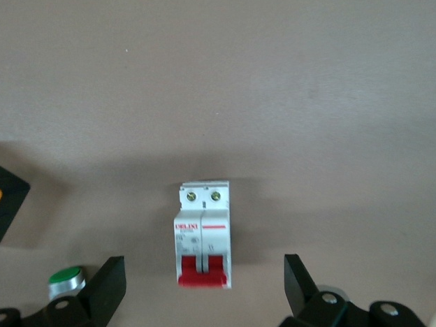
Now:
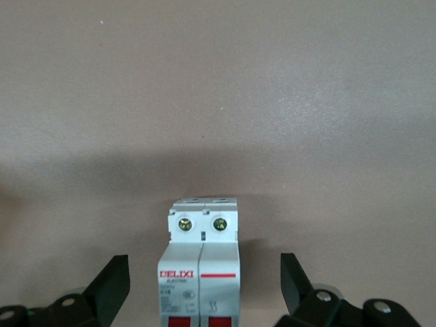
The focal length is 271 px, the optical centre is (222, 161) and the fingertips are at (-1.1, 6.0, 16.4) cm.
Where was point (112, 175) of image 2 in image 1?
[135, 164]
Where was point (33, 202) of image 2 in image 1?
[77, 185]
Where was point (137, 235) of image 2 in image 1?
[155, 209]
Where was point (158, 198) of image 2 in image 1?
[170, 181]
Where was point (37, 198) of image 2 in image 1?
[80, 182]
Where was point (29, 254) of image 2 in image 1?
[74, 225]
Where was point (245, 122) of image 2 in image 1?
[235, 123]
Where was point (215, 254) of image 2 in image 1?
[212, 215]
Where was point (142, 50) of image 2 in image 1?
[157, 71]
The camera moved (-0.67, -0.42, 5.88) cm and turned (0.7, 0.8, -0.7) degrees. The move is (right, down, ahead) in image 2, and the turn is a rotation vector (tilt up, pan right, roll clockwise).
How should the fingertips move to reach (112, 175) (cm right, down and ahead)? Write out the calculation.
In image 1: (135, 164)
Lens distortion: small
With the camera's turn undone = (135, 164) rotated by (-0.7, -0.8, 0.7) degrees = (131, 166)
Parallax in x = 131 - 112 = 19 px
Pixels from centre = 131 - 222 = -91 px
Depth = (focal length * move right - pixels from centre * move ahead) / parallax = (271 * (-0.67) - (-91) * 5.88) / 19 = (-181.57 - (-535.08)) / 19 = 353.51 / 19 = 18.6 cm
Right of the camera = (x - centre x) * depth / focal length = (112 - 222) * 18.6 / 271 = -7.5 cm
Down from the camera = (y - centre y) * depth / focal length = (175 - 161) * 18.6 / 271 = 1.0 cm
Offset = (right, down, depth) - fingertips = (-7.5, 1.0, 18.6) - (-1.1, 6.0, 16.4) = (-6.4, -5.0, 2.2) cm
Between the fingers? no
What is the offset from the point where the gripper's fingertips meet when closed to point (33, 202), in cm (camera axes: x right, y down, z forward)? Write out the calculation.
In image 1: (77, 185)
Lens distortion: small
With the camera's turn undone = (77, 185) rotated by (-0.7, -0.8, 0.7) degrees = (72, 187)
Parallax in x = 72 - 33 = 39 px
Pixels from centre = 72 - 222 = -150 px
Depth = (focal length * move right - pixels from centre * move ahead) / parallax = (271 * (-0.67) - (-150) * 5.88) / 39 = (-181.57 - (-882)) / 39 = 700.43 / 39 = 18.0 cm
Right of the camera = (x - centre x) * depth / focal length = (33 - 222) * 18.0 / 271 = -12.6 cm
Down from the camera = (y - centre y) * depth / focal length = (202 - 161) * 18.0 / 271 = 2.7 cm
Offset = (right, down, depth) - fingertips = (-12.6, 2.7, 18.0) - (-1.1, 6.0, 16.4) = (-11.5, -3.3, 1.6) cm
Between the fingers? no
